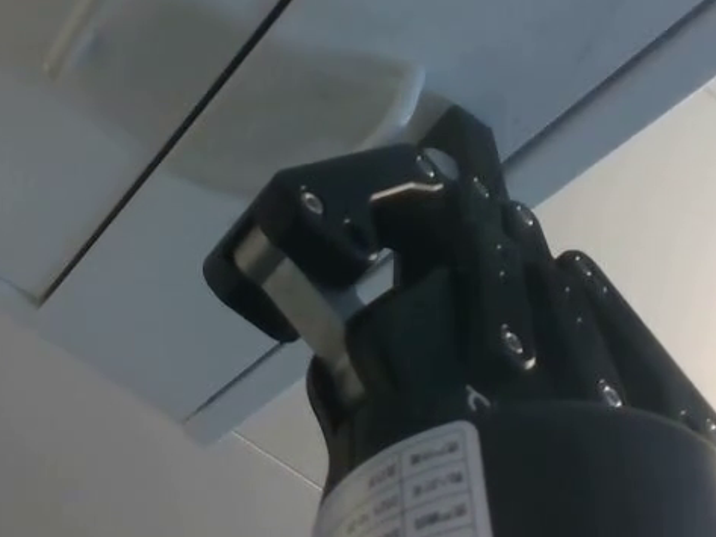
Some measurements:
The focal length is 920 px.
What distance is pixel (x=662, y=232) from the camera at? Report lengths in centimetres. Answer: ~128 centimetres
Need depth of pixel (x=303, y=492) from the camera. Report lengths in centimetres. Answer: ~139 centimetres
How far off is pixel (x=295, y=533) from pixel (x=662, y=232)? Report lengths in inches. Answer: ~28 inches
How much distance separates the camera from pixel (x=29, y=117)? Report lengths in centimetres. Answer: ~30 centimetres
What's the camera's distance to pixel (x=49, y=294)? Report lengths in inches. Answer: ~14 inches
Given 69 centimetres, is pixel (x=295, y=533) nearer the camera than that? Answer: No
